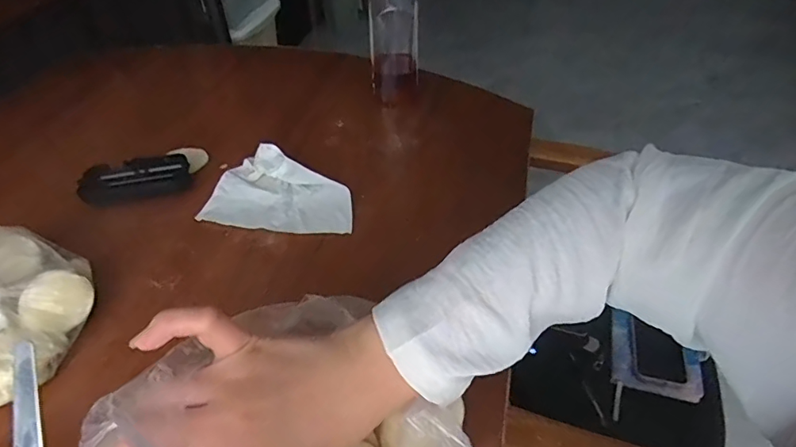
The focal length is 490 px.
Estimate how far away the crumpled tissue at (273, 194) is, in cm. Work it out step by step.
Endpoints: (195, 216), (351, 233)
Actual span ≈ 16.7 cm
Apparent span = √((351 - 195)² + (233 - 216)²) = 157 px
Depth = focal length · actual span / apparent span = 490 · 16.7 / 157 = 52.1 cm
